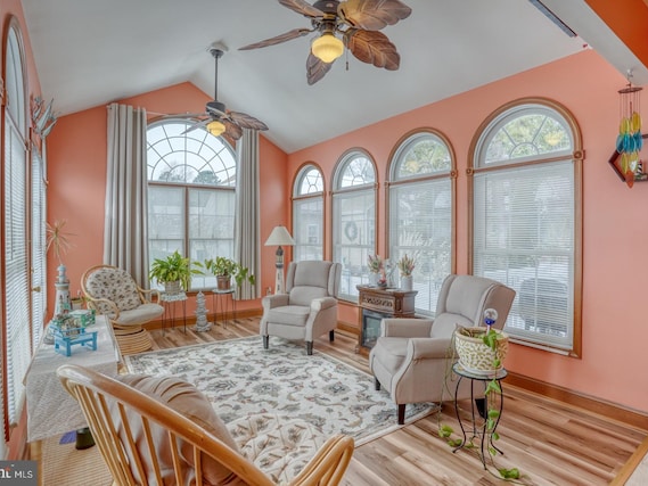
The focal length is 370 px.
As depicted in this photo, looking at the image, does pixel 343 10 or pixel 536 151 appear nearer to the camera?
pixel 343 10

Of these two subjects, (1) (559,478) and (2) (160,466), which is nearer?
(2) (160,466)

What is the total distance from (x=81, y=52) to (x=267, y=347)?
354 centimetres

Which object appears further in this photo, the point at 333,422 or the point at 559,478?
the point at 333,422

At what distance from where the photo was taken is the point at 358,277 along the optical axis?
5.41 metres

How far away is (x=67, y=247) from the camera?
4928 millimetres

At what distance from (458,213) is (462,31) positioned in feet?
5.66

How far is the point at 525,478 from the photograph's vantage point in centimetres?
218

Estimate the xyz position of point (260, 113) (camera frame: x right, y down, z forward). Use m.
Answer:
(-0.99, -2.01, 5.81)

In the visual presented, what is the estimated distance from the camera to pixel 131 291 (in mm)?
4937

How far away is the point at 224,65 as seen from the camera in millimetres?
4893

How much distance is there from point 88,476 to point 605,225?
3996 mm

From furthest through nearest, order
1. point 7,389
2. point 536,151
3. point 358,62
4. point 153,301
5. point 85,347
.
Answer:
1. point 153,301
2. point 358,62
3. point 536,151
4. point 85,347
5. point 7,389

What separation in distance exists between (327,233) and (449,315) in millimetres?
2875

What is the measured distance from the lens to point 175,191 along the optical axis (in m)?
5.82

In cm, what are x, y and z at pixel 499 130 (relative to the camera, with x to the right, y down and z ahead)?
(176, -113, 375)

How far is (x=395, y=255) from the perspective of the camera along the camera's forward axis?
15.7 feet

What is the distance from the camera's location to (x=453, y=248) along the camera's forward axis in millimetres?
4061

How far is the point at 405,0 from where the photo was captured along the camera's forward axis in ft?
10.5

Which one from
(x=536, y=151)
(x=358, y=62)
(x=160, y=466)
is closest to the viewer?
(x=160, y=466)

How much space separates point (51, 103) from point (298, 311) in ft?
11.6

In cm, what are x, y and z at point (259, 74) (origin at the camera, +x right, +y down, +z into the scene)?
(-84, -218, 483)

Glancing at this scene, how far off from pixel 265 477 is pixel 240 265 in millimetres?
5320
